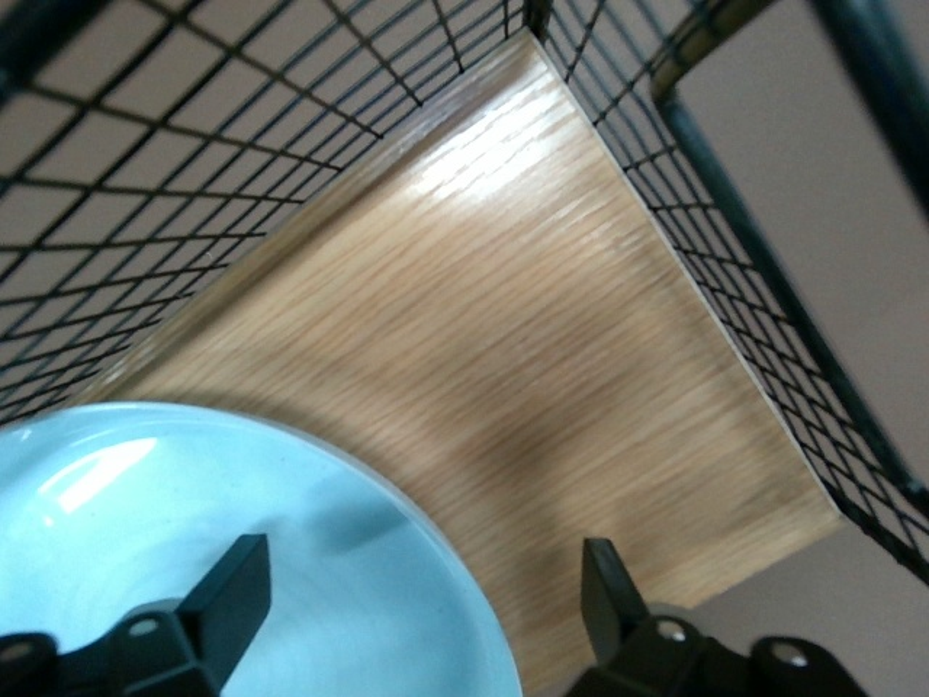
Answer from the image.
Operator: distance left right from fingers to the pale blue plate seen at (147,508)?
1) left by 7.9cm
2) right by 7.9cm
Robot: 1
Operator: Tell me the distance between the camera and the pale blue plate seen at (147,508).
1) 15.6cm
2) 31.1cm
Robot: 1
